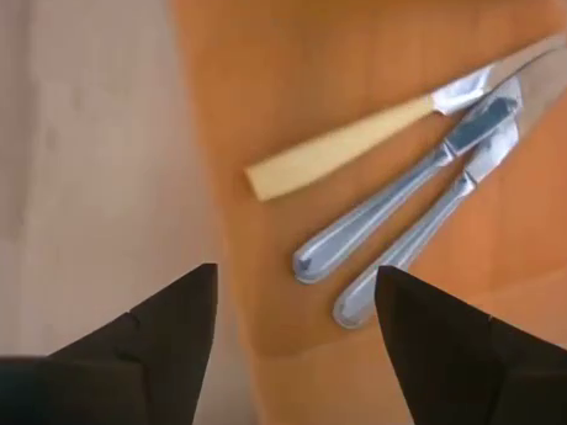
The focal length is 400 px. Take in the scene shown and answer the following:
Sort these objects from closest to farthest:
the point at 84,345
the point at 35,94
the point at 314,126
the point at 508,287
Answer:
the point at 84,345 < the point at 35,94 < the point at 314,126 < the point at 508,287

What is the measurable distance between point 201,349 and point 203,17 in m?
0.165

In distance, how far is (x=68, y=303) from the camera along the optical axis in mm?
182

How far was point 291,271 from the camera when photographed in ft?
0.702

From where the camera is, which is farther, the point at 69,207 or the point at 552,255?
the point at 552,255

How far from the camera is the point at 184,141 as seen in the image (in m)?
0.194

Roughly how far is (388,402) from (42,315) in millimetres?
193

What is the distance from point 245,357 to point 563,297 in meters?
0.208

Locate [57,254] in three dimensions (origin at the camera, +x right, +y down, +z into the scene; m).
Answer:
(-0.105, 0.019, 0.180)

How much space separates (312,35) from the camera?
20.9 cm

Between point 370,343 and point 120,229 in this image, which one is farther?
point 370,343

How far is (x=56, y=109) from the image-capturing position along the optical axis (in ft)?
0.578

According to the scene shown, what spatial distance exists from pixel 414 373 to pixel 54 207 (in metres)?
0.166

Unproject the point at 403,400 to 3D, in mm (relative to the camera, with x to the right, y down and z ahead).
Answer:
(71, 111, 238)

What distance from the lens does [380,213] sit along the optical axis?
22.4 centimetres

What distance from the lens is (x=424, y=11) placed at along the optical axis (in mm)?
226

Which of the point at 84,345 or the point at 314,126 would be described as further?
the point at 314,126

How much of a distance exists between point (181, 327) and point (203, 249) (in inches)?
5.08

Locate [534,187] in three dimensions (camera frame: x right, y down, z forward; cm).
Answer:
(15.8, -1.6, 25.8)

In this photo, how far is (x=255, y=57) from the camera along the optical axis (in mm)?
201

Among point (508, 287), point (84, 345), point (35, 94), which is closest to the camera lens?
point (84, 345)

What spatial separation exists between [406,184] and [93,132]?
0.165 m

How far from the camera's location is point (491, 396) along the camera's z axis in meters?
0.063
